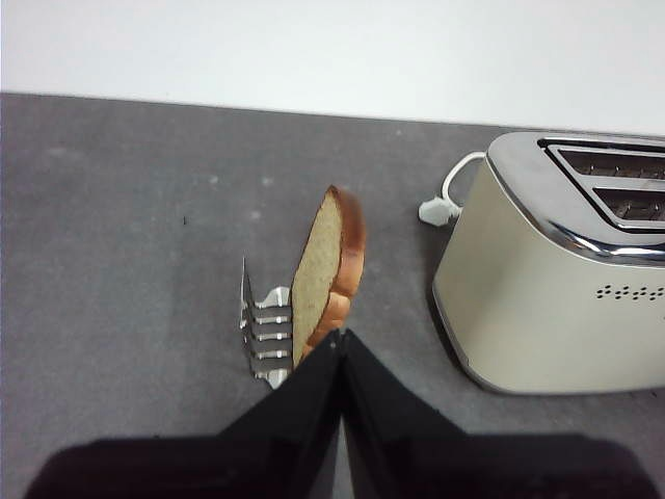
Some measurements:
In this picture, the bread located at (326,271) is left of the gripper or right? Left.
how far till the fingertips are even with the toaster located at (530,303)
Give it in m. About 0.194 m.
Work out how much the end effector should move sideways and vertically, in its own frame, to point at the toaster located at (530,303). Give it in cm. Right by 13.3 cm; down by 8.1 cm.
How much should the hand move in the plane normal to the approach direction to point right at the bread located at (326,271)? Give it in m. Left by 0.011 m; down by 0.064 m.
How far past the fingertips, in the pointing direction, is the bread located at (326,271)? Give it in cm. About 21.0 cm.
